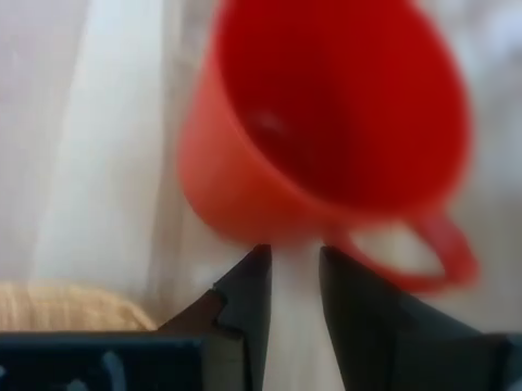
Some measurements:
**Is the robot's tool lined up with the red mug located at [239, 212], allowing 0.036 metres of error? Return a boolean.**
True

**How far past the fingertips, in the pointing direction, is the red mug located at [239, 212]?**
0.016 metres

